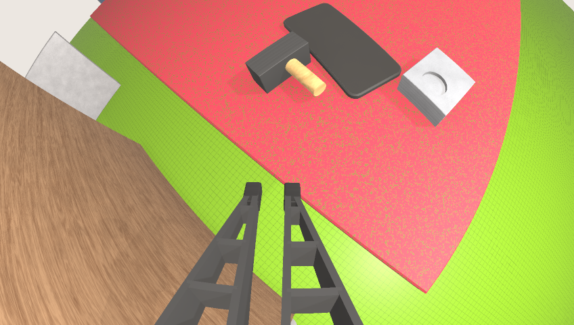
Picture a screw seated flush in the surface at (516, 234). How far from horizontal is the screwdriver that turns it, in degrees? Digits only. 90
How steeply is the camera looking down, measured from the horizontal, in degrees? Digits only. 71
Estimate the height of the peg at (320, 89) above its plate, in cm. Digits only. 4.4
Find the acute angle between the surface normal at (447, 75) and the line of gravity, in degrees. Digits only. 0
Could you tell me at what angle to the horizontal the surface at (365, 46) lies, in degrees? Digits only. 0
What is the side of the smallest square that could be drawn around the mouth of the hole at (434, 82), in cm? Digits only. 2.8
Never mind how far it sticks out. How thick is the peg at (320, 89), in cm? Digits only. 1.6
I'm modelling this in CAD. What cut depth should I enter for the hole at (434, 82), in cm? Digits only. 0.4
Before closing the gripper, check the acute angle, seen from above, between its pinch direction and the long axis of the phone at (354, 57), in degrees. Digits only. 60
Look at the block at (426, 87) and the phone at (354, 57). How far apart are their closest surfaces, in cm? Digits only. 0.9
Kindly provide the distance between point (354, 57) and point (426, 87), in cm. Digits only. 8.2
